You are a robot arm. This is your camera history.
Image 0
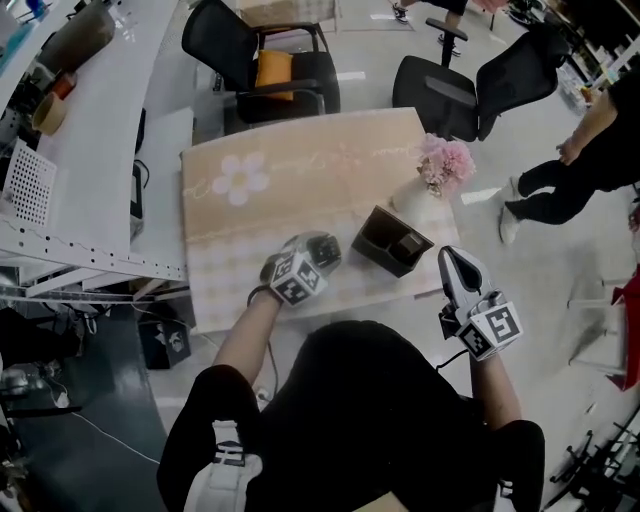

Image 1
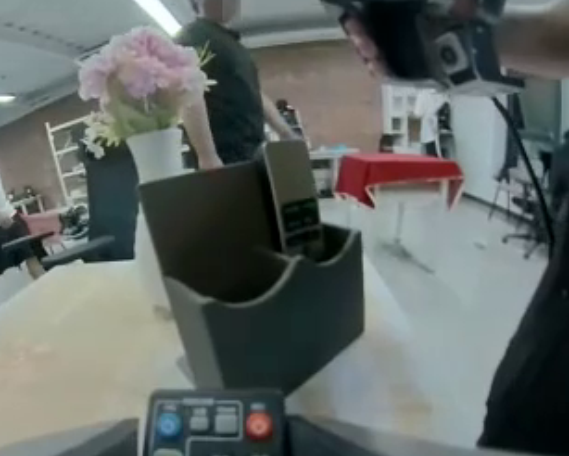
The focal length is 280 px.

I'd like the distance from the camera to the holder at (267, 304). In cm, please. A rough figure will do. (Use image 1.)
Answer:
approximately 17 centimetres
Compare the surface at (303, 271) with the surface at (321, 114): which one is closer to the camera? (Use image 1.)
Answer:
the surface at (303, 271)
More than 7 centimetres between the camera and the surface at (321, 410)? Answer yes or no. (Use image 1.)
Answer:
yes
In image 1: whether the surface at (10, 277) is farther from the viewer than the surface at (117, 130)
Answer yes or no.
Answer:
yes
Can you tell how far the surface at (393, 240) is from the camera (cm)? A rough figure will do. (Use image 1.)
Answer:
approximately 289 centimetres
